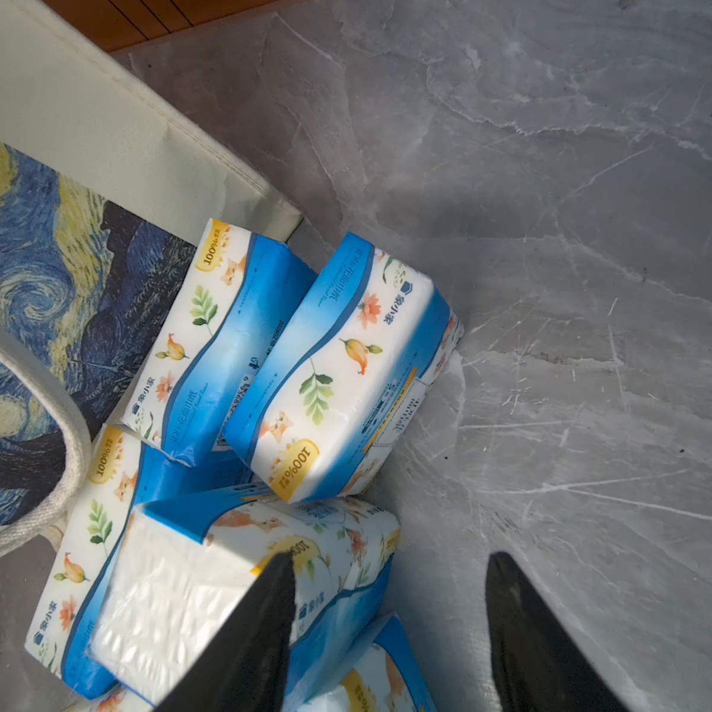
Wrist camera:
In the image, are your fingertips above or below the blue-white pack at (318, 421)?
below
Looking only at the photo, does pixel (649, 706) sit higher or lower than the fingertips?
lower
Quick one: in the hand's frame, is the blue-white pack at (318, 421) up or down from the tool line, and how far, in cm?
down: 3.5
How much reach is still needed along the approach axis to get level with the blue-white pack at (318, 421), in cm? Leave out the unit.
10.5
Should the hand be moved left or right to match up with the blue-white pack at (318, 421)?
left
